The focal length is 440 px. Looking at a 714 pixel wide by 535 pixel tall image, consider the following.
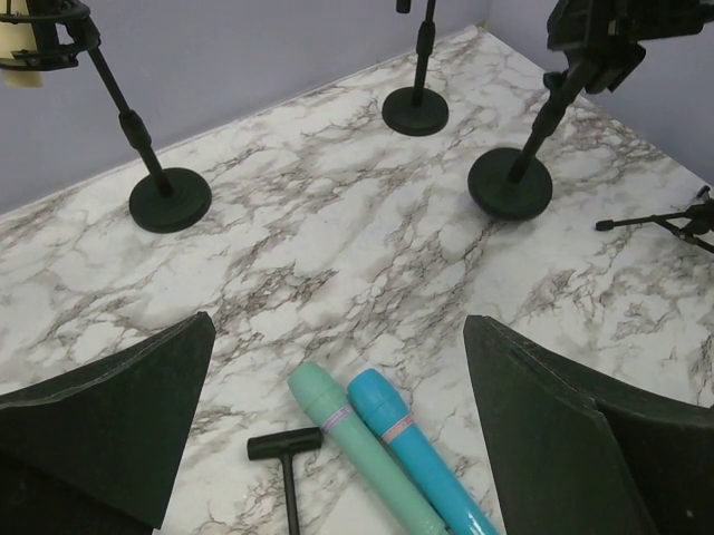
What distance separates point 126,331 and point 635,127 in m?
0.84

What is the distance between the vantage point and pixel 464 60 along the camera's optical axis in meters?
0.81

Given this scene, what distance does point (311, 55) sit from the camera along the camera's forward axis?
0.71m

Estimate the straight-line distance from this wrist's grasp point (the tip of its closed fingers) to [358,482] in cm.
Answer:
33.7

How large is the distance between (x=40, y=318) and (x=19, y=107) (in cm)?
25.8

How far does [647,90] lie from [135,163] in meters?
0.82

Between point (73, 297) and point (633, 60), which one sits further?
point (73, 297)

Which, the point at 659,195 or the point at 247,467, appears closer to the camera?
the point at 247,467

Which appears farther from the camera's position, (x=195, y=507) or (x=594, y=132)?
(x=594, y=132)

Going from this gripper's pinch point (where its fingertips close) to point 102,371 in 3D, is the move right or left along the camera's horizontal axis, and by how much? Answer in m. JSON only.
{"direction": "left", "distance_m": 0.050}

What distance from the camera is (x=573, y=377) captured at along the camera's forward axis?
8.8 cm

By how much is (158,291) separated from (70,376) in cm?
47.9

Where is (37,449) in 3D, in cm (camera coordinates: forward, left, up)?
(6.9, 5.1, -2.8)

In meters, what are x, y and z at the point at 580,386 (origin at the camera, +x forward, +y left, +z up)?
(0.084, -0.043, -0.022)

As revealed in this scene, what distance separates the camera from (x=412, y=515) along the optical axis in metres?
0.39

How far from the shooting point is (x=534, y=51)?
833 millimetres

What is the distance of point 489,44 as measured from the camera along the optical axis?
83.6 centimetres

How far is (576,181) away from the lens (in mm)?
651

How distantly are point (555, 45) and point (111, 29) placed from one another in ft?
1.65

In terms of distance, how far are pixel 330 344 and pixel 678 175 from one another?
23.35 inches

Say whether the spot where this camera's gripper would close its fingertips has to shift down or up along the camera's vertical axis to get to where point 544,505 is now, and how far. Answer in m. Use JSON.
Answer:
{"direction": "down", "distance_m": 0.028}

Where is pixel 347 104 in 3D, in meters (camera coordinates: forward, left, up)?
(0.732, 0.021, 0.283)

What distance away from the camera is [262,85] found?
0.70 meters

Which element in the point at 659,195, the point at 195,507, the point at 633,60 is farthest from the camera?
the point at 659,195

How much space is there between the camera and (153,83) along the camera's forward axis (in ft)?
1.96

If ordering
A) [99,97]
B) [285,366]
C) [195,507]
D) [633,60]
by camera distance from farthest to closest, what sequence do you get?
[99,97], [285,366], [195,507], [633,60]

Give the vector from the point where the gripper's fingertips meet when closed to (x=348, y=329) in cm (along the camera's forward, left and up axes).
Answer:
(36.6, 0.7, -4.8)
